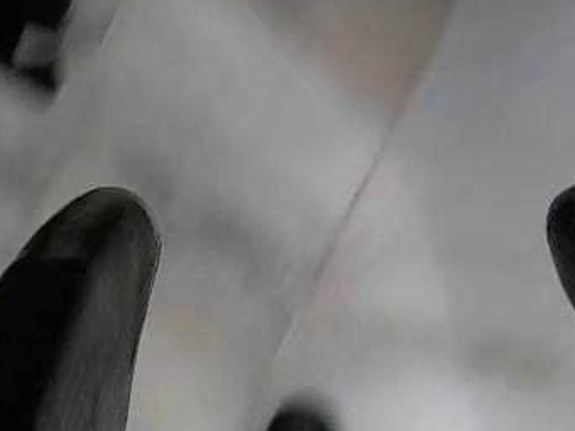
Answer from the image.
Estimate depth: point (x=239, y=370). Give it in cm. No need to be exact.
65
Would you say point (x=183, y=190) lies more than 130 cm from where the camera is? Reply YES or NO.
NO
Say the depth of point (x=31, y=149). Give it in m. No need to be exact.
0.68
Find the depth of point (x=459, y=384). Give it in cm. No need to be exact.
63
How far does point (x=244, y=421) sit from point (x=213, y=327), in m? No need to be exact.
0.09
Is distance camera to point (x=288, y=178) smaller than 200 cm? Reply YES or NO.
YES
